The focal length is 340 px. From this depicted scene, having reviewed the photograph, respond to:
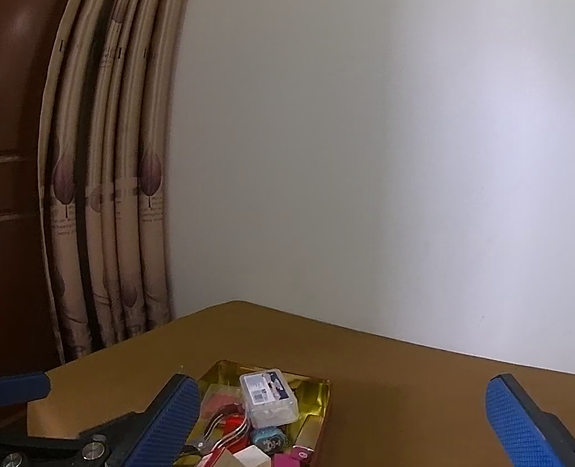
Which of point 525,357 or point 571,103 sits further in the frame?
point 525,357

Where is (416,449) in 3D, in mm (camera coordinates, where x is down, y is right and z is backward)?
(291, 167, -369)

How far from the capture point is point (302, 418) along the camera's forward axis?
0.421 metres

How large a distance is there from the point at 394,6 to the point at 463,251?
1.908 feet

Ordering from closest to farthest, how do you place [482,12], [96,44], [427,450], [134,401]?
[427,450] < [134,401] < [482,12] < [96,44]

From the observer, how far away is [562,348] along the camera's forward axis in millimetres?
502

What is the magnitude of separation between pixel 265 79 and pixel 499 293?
757 millimetres

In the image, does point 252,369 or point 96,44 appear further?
point 96,44

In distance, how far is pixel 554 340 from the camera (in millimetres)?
511

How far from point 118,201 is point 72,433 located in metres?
0.735

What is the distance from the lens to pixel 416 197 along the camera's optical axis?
0.658 meters

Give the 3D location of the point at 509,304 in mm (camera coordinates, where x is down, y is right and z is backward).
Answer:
(136, 443, -567)

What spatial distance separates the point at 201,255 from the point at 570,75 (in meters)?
1.055

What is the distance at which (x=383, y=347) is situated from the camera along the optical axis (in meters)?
0.673

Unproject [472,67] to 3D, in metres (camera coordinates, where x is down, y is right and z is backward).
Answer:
(-0.356, 0.355, -0.562)

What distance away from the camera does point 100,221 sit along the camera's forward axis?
905 mm

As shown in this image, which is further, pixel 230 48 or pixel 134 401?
pixel 230 48

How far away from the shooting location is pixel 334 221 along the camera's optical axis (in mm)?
763

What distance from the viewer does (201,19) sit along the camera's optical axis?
948mm

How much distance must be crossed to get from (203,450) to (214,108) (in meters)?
0.864

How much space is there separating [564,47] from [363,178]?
543mm

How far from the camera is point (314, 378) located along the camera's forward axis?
46.5cm

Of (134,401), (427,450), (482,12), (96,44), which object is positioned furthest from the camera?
(96,44)
